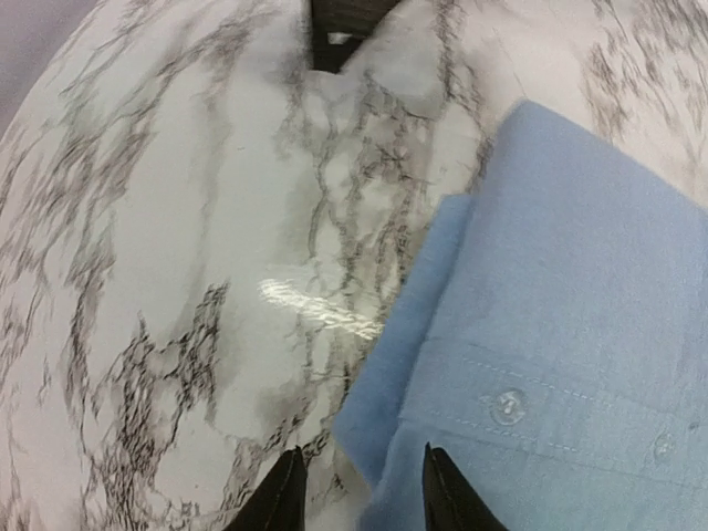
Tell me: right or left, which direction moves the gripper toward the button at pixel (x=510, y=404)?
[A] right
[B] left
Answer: A
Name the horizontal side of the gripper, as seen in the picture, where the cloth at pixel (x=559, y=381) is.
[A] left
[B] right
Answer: B
